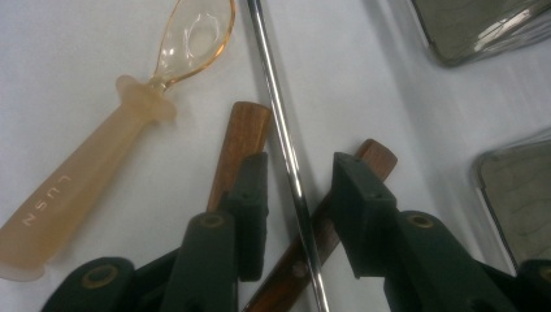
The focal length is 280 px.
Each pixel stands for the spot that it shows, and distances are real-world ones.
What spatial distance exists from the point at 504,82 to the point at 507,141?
0.099 ft

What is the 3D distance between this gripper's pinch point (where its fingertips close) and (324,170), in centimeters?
1.8

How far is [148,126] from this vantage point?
11.8 cm

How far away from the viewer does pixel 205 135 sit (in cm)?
12.1

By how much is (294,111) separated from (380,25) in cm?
6.2

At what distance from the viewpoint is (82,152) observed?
102 mm

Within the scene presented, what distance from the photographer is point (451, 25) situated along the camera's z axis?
12.1 cm

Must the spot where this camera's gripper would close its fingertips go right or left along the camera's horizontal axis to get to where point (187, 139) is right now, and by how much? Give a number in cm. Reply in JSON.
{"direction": "left", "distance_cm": 4.6}

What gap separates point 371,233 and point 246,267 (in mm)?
34

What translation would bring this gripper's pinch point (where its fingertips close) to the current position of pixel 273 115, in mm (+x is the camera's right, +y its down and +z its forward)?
(-9, -27, 13)

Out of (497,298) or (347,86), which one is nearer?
(497,298)

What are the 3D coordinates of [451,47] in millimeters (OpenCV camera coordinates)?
(79, -49, 125)

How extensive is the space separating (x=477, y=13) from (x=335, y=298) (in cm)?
12.7

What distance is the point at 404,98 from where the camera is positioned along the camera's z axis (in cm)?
13.4

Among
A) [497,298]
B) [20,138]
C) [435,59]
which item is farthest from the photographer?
[435,59]

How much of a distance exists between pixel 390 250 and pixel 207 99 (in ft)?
0.303

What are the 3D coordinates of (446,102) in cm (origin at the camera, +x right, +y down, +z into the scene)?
(8.3, -2.7, 13.6)

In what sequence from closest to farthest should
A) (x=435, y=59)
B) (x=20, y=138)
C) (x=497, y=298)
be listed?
(x=497, y=298)
(x=20, y=138)
(x=435, y=59)

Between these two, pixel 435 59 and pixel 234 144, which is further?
pixel 435 59

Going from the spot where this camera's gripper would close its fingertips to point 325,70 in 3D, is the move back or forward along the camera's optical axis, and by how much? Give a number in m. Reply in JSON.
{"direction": "forward", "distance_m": 0.019}

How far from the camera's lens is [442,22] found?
12.5 cm

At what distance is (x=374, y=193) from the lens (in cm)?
7.3

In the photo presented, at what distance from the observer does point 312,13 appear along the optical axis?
134mm

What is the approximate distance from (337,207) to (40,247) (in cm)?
10.1

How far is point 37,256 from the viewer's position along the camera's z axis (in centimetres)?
9.5

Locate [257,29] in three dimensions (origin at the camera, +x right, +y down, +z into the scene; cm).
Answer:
(-0.8, -5.9, 12.9)

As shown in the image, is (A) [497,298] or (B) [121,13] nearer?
(A) [497,298]
